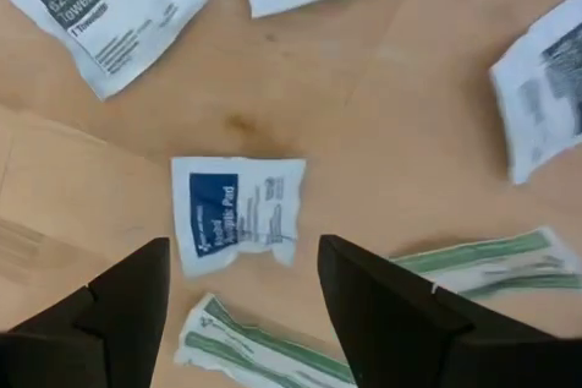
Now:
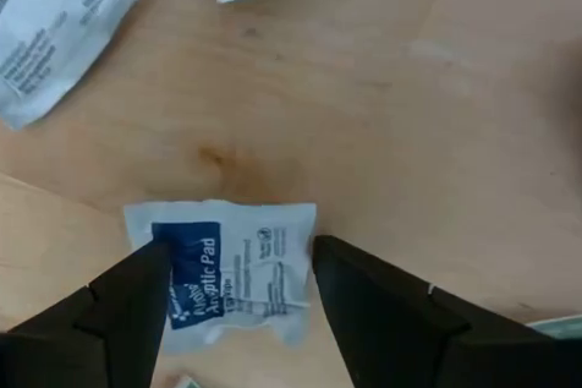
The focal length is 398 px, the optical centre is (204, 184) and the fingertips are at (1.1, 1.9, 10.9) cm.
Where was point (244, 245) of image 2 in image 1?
[255, 190]
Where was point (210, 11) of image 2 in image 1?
[244, 22]
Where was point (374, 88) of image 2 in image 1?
[350, 79]
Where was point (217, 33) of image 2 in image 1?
[247, 37]
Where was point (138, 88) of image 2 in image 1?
[190, 73]
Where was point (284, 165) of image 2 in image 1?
[287, 130]
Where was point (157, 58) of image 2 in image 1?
[205, 53]
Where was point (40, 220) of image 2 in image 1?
[109, 169]
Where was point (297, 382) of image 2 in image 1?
[289, 296]
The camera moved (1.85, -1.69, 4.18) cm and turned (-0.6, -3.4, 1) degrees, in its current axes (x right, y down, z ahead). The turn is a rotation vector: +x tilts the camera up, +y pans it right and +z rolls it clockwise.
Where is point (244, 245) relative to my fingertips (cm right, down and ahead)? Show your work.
Match in image 1: (255, 190)
Lens distortion: small
With the camera's turn undone = (255, 190) rotated by (0.6, 3.4, -1) degrees = (279, 185)
Disparity in y = 185 − 245 = -60 px
Pixels from centre = 185 − 184 = 1 px
Depth = (focal length × move down − pixels from centre × move ahead) / disparity = (398 × (-1.69) − 1 × 4.18) / (-60) = (-672.62 − 4.18) / (-60) = -676.8 / (-60) = 11.3 cm
Right of the camera = (x − centre x) × depth / focal length = (244 − 204) × 11.3 / 398 = 1.1 cm
Down from the camera = (y − centre y) × depth / focal length = (245 − 184) × 11.3 / 398 = 1.7 cm
From the fingertips = (right, down, depth) − fingertips = (1.1, 1.7, 11.3) − (1.1, 1.9, 10.9) = (0.0, -0.2, 0.4) cm
Between the fingers? yes
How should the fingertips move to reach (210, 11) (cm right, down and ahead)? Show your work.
Match in image 1: (244, 22)
Lens distortion: small
With the camera's turn undone = (244, 22) rotated by (0.6, 3.4, -1) degrees = (265, 15)
Disparity in x = 265 − 210 = 55 px
Pixels from centre = 265 − 204 = 61 px
Depth = (focal length × move right − pixels from centre × move ahead) / disparity = (398 × 1.85 − 61 × 4.18) / 55 = (736.3 − 254.98) / 55 = 481.32 / 55 = 8.8 cm
Right of the camera = (x − centre x) × depth / focal length = (210 − 204) × 8.8 / 398 = 0.1 cm
Down from the camera = (y − centre y) × depth / focal length = (11 − 184) × 8.8 / 398 = -3.8 cm
From the fingertips = (right, down, depth) − fingertips = (0.1, -3.8, 8.8) − (1.1, 1.9, 10.9) = (-1.0, -5.7, -2.1) cm
Between the fingers? no
